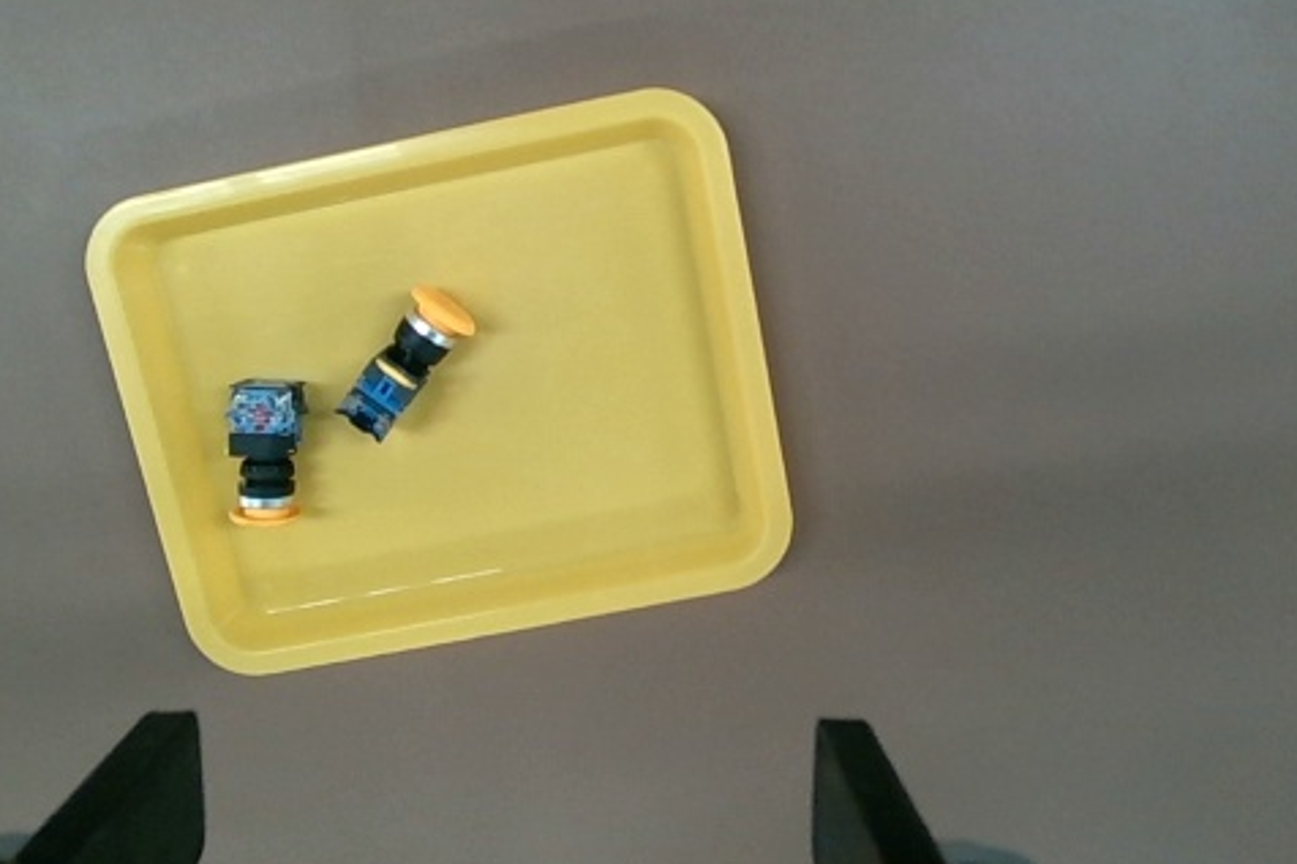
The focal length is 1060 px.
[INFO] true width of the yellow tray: 33.1 cm
